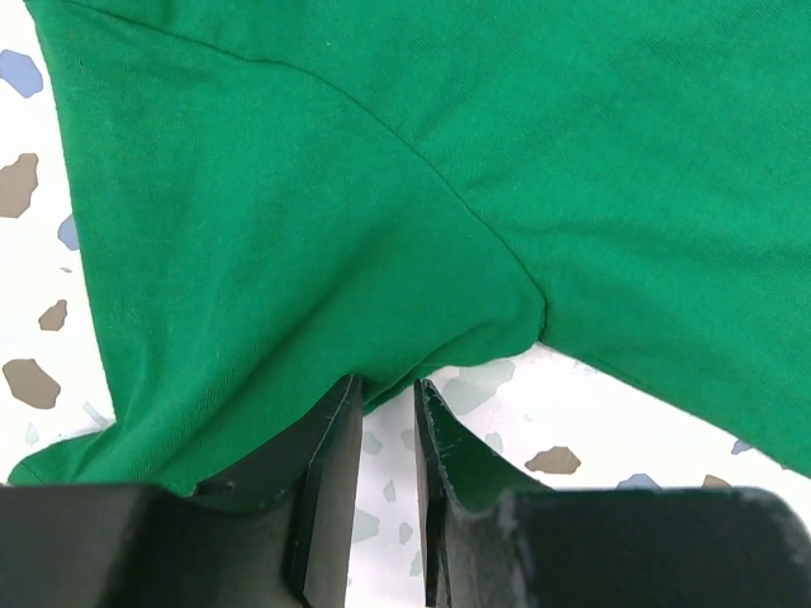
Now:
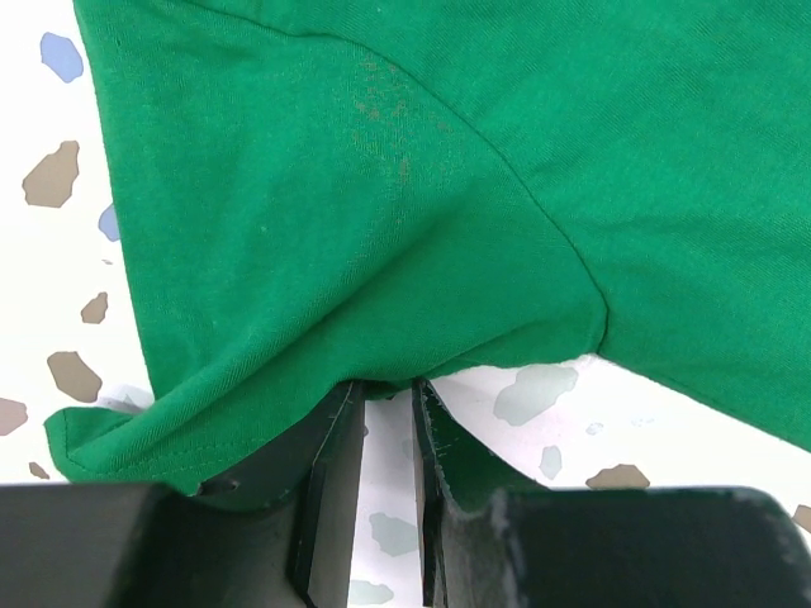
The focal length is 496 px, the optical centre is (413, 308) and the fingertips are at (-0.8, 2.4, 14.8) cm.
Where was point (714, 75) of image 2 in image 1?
[621, 103]
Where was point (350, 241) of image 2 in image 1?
[306, 249]
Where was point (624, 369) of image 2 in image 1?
[561, 354]
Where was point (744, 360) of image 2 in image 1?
[660, 345]
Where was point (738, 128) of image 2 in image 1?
[641, 148]
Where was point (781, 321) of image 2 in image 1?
[689, 311]
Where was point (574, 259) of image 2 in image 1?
[511, 259]
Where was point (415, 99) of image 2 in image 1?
[360, 123]
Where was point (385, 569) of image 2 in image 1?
[358, 565]
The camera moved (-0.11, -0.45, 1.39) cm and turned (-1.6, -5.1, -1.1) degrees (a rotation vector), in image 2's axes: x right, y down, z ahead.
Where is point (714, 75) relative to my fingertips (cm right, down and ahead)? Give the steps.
Same point in image 1: (621, 103)
Lens distortion: small
Without the rotation = (621, 103) rotated by (1.6, 5.1, 1.1) degrees = (682, 82)
Shift in x = 682 − 714 = -32 px
Pixels from centre = 682 − 413 = 269 px
Depth = (focal length × move right − pixels from centre × move ahead) / shift = (496 × (-0.11) − 269 × 1.39) / (-32) = (-54.56 − 373.91) / (-32) = -428.47 / (-32) = 13.4 cm
Right of the camera = (x − centre x) × depth / focal length = (714 − 413) × 13.4 / 496 = 8.1 cm
Down from the camera = (y − centre y) × depth / focal length = (75 − 308) × 13.4 / 496 = -6.3 cm
From the fingertips = (right, down, depth) − fingertips = (8.1, -6.3, 13.4) − (-0.8, 2.4, 14.8) = (8.9, -8.7, -1.4) cm
Is that point where the fingertips would close? no
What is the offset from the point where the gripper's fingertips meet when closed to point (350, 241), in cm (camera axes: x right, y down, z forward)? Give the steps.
Same point in image 1: (306, 249)
Lens distortion: small
Without the rotation = (306, 249) rotated by (1.6, 5.1, 1.1) degrees = (352, 234)
Shift in y = 234 − 241 = -7 px, too small to triangulate
Estimated depth ≈ 14.1 cm
Right of the camera = (x − centre x) × depth / focal length = (350 − 413) × 14.1 / 496 = -1.8 cm
Down from the camera = (y − centre y) × depth / focal length = (241 − 308) × 14.1 / 496 = -1.9 cm
From the fingertips = (right, down, depth) − fingertips = (-1.8, -1.9, 14.1) − (-0.8, 2.4, 14.8) = (-1.0, -4.3, -0.7) cm
Is that point where the fingertips would close? no
